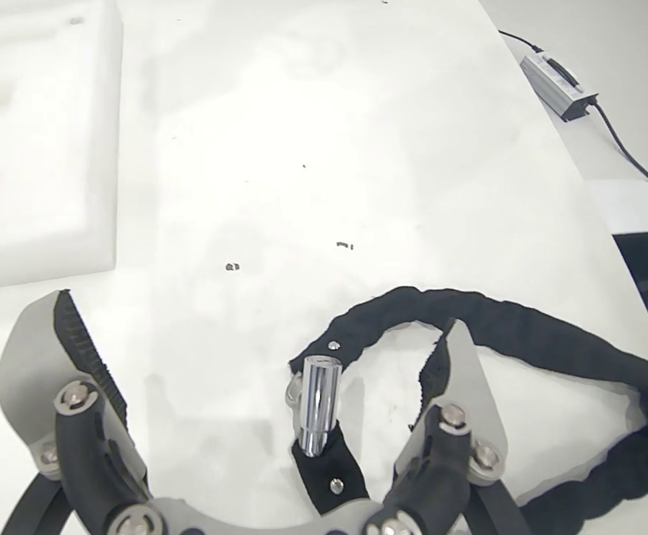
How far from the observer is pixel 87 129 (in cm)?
22.3

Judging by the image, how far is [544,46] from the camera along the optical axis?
61.41 inches

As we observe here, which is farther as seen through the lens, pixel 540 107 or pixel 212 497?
pixel 540 107

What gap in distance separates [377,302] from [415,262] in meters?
0.06

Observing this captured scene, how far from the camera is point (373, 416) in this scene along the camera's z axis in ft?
0.65

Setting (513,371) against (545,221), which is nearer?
(513,371)

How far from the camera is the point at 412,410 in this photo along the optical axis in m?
0.20

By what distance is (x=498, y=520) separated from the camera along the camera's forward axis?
0.07m

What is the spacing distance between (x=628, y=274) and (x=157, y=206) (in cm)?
34.8

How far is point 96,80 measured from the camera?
9.89 inches

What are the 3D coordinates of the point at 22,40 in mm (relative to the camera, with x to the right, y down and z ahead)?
(-270, -210, 277)

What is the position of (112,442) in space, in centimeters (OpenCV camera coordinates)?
(-4.8, 4.0, 6.8)

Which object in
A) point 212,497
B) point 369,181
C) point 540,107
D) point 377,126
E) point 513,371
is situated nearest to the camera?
point 212,497

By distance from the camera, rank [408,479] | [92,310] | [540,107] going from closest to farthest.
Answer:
[408,479] → [92,310] → [540,107]

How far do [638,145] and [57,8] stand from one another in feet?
5.67

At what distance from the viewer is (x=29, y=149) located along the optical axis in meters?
0.22

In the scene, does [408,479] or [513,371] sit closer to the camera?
[408,479]

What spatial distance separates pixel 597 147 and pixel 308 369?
5.057 ft

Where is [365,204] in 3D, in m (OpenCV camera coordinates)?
(0.031, -0.046, 0.273)

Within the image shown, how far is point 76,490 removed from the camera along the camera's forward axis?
5.6cm

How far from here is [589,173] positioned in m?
1.24

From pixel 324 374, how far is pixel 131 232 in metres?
0.17

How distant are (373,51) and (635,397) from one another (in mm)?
354
